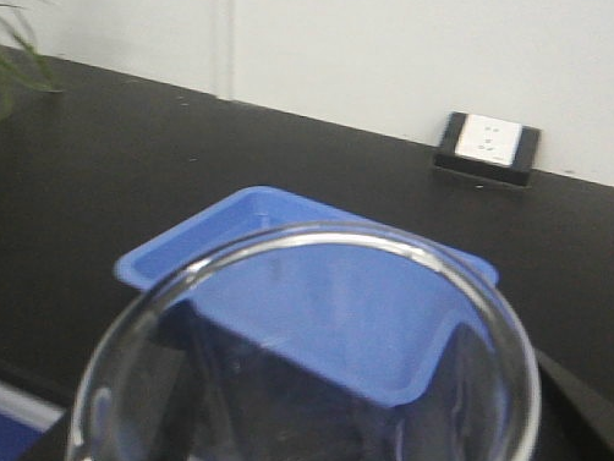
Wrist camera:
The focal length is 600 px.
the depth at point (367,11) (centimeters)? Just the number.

100.4

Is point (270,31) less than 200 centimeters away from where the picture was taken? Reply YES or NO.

YES

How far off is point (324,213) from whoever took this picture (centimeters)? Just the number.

73.3

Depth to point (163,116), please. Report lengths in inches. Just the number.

41.7

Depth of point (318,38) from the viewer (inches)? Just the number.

41.7

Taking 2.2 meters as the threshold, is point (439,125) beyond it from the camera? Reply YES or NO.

NO

